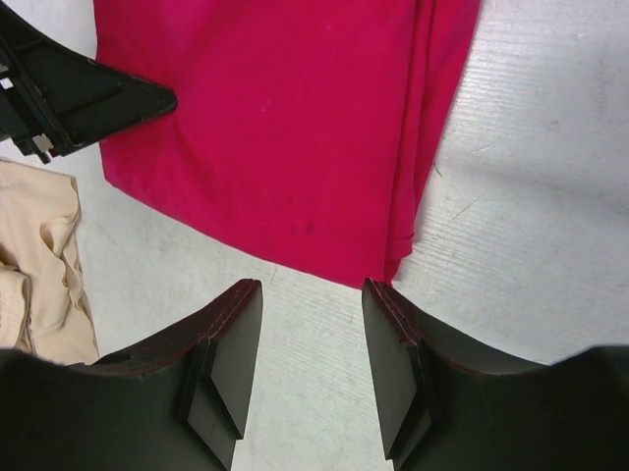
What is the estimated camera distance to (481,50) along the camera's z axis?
18.9cm

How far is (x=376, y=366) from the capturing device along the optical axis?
12.2 centimetres

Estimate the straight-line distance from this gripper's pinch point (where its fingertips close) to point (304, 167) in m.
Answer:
0.10

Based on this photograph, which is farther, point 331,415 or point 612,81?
point 331,415

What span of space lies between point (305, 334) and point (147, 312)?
0.19 meters

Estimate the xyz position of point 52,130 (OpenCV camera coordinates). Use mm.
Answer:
(-156, -63, 230)

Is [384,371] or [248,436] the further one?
[248,436]

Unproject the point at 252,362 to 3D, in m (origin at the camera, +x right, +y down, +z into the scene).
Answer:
(-0.021, 0.044, 0.133)

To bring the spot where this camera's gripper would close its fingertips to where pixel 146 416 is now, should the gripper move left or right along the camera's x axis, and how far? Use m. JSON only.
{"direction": "left", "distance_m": 0.020}

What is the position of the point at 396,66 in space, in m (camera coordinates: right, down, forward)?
(0.043, -0.086, 0.197)

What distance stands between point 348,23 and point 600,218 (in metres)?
0.16

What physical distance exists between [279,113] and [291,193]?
4.9cm

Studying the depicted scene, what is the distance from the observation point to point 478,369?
6.1 centimetres

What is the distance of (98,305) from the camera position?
438 mm

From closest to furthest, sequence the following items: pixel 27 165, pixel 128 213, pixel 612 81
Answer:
pixel 612 81
pixel 128 213
pixel 27 165

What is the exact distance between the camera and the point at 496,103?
0.19 m

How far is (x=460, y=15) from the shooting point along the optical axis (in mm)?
183

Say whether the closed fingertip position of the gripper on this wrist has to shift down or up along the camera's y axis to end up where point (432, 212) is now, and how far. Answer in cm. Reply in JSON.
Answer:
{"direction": "up", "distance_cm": 3.1}

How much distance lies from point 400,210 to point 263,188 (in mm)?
89

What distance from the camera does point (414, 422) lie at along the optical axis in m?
0.08

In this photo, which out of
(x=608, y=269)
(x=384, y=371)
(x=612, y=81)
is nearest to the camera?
(x=384, y=371)

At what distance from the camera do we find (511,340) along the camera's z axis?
0.23 m

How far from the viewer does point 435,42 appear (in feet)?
0.62

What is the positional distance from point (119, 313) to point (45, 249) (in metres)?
0.12

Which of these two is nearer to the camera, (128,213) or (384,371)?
(384,371)

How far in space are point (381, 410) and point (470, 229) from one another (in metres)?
0.14

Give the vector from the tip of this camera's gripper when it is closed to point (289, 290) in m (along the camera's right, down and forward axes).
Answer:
(-0.015, 0.025, 0.146)
